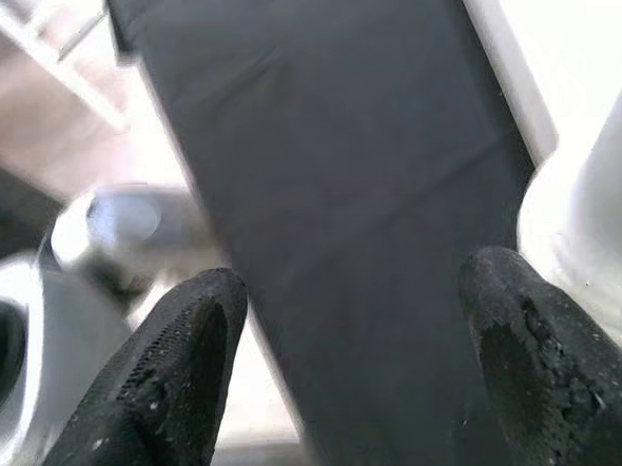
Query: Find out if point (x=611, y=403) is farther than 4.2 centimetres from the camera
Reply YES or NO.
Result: YES
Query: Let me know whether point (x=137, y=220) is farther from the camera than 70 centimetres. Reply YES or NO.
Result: NO
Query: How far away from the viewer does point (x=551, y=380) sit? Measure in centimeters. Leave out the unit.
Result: 6.3
